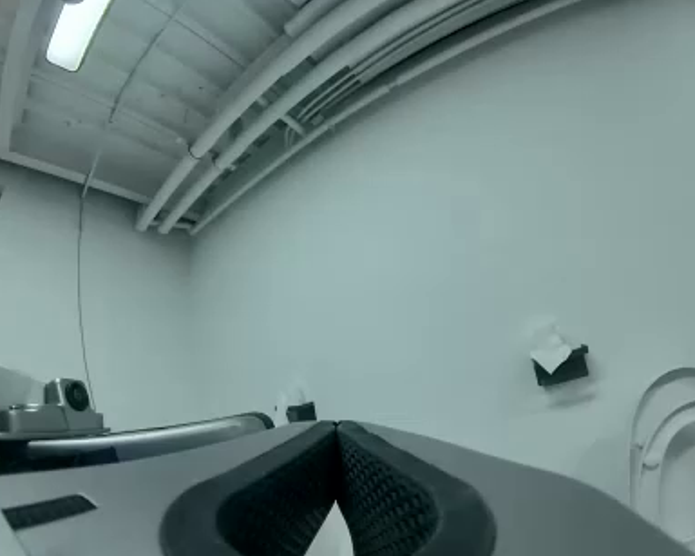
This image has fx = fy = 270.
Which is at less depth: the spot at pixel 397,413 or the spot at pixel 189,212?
the spot at pixel 397,413

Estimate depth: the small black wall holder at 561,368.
0.74 m

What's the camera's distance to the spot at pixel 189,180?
2.00 m

